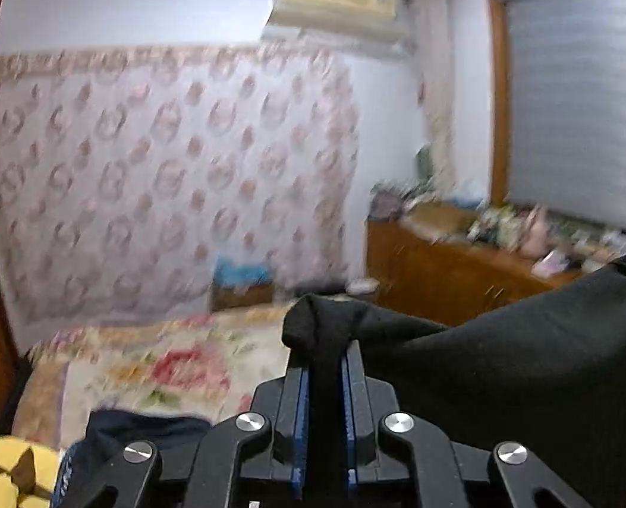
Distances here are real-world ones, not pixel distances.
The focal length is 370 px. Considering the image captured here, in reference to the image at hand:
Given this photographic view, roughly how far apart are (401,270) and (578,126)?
53.06 inches

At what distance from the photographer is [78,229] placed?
71.53 inches

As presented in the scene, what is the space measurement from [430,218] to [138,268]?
171.9 centimetres

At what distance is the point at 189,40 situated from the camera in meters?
1.811

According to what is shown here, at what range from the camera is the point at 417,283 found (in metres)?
2.089

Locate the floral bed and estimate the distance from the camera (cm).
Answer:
[169, 369], 110.6 cm

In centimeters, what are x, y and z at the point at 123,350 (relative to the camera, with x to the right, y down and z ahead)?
(-68.5, 34.1, 118.4)

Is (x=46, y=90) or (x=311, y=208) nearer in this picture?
(x=46, y=90)

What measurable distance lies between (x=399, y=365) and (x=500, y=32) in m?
2.348

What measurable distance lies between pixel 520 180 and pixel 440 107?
2.270ft

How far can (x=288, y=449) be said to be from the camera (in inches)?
2.89

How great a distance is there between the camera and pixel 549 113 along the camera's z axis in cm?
160.3

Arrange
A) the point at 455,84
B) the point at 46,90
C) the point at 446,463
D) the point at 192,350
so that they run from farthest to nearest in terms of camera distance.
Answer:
the point at 455,84, the point at 46,90, the point at 192,350, the point at 446,463

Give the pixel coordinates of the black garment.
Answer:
(543,369)

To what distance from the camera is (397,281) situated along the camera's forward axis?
2.267 meters

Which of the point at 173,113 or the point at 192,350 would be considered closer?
the point at 192,350

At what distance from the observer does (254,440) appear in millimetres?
72

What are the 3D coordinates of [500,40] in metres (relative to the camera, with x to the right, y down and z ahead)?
(1.100, -1.289, 1.733)

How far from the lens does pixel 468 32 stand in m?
1.908
